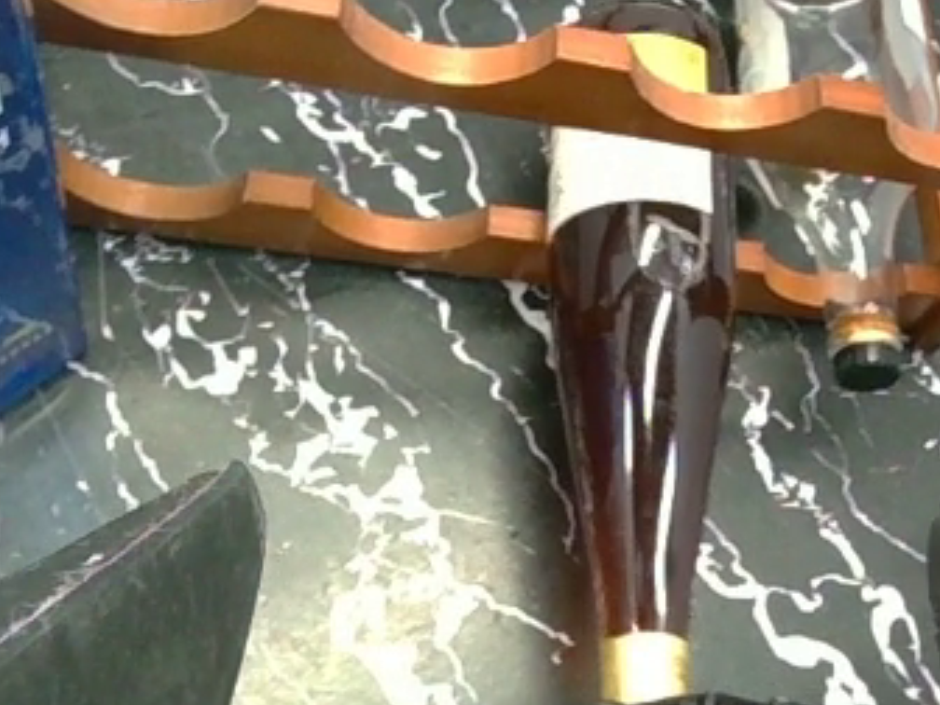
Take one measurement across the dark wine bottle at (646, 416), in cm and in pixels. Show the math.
Actual size ≈ 5.6 cm
Opposite edges: (563, 416), (717, 416)
Size in the image = 717 - 563 = 154 px
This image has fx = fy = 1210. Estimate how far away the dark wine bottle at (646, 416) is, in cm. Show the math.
Depth = focal length * actual size / size in the image = 1210 * 5.6 / 154 = 44.0 cm
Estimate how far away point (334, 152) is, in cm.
53.5
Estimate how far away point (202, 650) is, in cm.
12.8
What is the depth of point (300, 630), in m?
0.440
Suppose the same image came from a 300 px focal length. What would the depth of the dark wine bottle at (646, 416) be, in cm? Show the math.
Depth = focal length * actual size / size in the image = 300 * 5.6 / 154 = 10.9 cm
